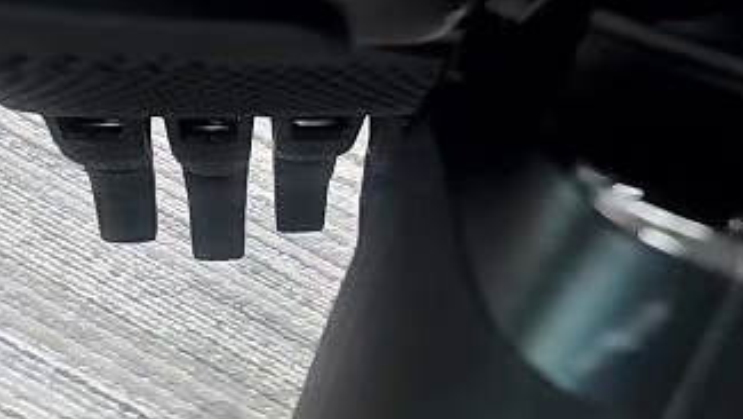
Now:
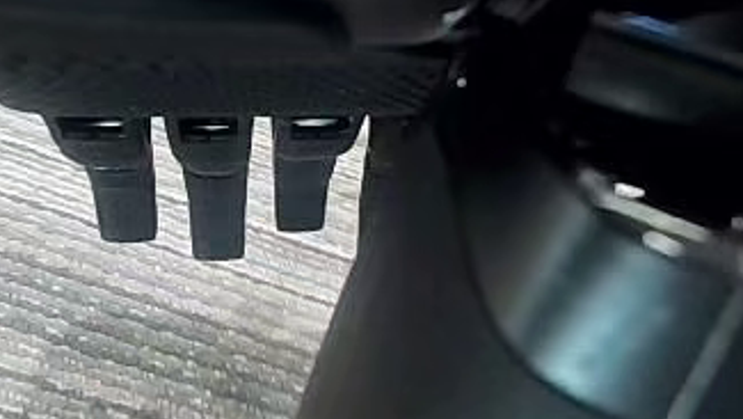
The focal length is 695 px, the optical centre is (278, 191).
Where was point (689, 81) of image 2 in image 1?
on the gripper
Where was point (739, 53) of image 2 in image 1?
on the gripper
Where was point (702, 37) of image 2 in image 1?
on the gripper
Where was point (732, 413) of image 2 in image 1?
on the gripper
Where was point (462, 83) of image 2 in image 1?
on the gripper
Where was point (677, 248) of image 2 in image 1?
on the gripper
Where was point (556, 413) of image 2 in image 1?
on the gripper
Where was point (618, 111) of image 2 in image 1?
on the gripper
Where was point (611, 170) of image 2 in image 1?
on the gripper
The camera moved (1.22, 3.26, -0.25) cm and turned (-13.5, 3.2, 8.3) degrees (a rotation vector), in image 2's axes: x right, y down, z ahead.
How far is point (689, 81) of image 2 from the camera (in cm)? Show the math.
Match in image 1: it moves with the camera, so can't triangulate
Depth ~ 5.7 cm
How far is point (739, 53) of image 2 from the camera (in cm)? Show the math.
Match in image 1: it moves with the camera, so can't triangulate
Depth ~ 5.9 cm
